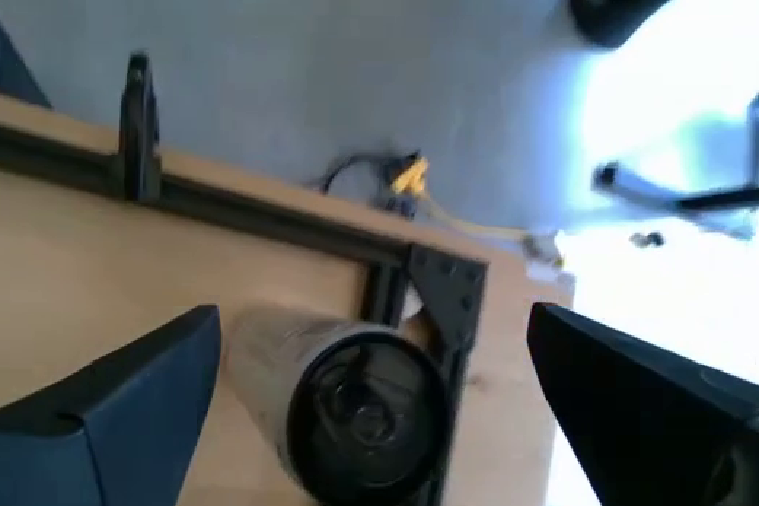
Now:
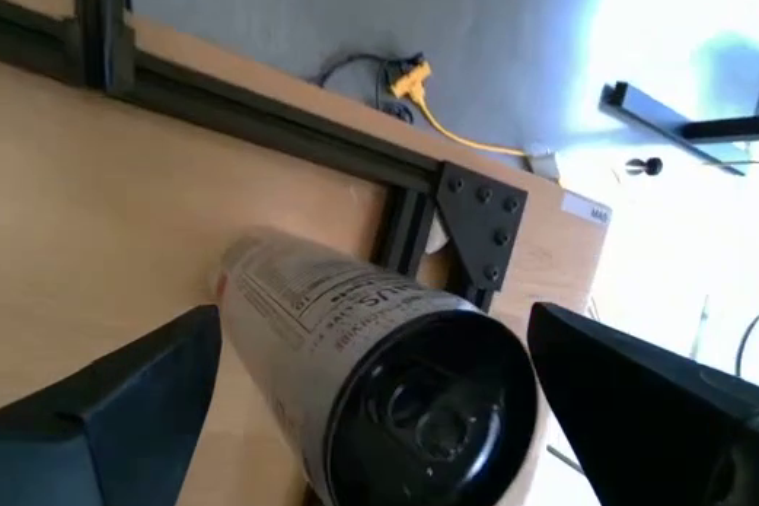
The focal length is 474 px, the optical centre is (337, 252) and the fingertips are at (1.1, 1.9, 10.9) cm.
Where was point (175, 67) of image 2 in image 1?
[194, 183]
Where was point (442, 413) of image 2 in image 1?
[374, 409]
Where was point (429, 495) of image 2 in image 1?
[370, 473]
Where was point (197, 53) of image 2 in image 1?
[210, 170]
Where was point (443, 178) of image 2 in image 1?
[412, 256]
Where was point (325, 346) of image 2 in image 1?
[288, 362]
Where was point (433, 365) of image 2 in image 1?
[369, 373]
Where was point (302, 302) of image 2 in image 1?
[284, 342]
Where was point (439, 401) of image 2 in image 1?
[371, 400]
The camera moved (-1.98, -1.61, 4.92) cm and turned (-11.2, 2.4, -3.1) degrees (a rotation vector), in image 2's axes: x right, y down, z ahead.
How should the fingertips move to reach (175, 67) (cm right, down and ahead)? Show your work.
Match in image 1: (194, 183)
Lens distortion: small
Corrected for the turn = (194, 183) rotated by (11.2, -2.4, 3.1) degrees = (171, 74)
Parallax in y = 74 − 67 = 7 px, too small to triangulate
Depth ≈ 20.1 cm
Right of the camera = (x − centre x) × depth ÷ focal length = (175 − 337) × 20.1 ÷ 474 = -6.9 cm
Down from the camera = (y − centre y) × depth ÷ focal length = (67 − 252) × 20.1 ÷ 474 = -7.8 cm
Offset = (right, down, depth) − fingertips = (-6.9, -7.8, 20.1) − (1.1, 1.9, 10.9) = (-8.0, -9.7, 9.2) cm
Between the fingers? no
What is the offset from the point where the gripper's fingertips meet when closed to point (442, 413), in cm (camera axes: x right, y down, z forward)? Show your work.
Match in image 1: (374, 409)
Lens distortion: small
Corrected for the turn = (374, 409) rotated by (11.2, -2.4, 3.1) degrees = (347, 312)
Parallax in y = 312 − 413 = -101 px
Pixels from centre = 312 − 252 = 60 px
Depth = (focal length × move down − pixels from centre × move ahead) ÷ parallax = (474 × (-1.61) − 60 × 4.92) ÷ (-101) = (-763.14 − 295.2) ÷ (-101) = -1058.34 ÷ (-101) = 10.5 cm
Right of the camera = (x − centre x) × depth ÷ focal length = (442 − 337) × 10.5 ÷ 474 = 2.3 cm
Down from the camera = (y − centre y) × depth ÷ focal length = (413 − 252) × 10.5 ÷ 474 = 3.6 cm
Offset = (right, down, depth) − fingertips = (2.3, 3.6, 10.5) − (1.1, 1.9, 10.9) = (1.2, 1.7, -0.4) cm
Between the fingers? maybe
